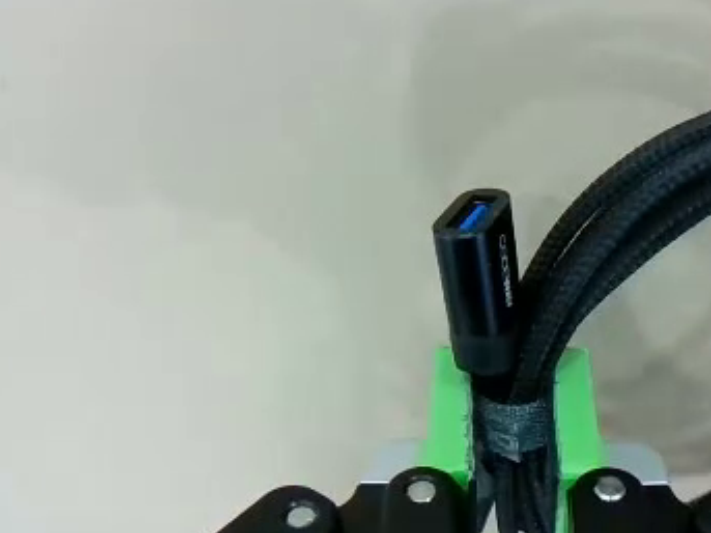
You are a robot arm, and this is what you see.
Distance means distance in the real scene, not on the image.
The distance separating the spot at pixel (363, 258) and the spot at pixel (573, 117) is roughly 0.060 m.
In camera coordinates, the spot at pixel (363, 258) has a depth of 0.182 m.
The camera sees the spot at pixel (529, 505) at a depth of 0.145 m.
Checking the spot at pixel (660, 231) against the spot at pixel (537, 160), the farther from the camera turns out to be the spot at pixel (537, 160).
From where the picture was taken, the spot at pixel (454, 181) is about 0.173 m away.
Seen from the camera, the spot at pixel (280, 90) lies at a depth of 0.169 m.
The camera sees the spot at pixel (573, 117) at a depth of 0.164 m.
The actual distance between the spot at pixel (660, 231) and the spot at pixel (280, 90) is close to 0.091 m.
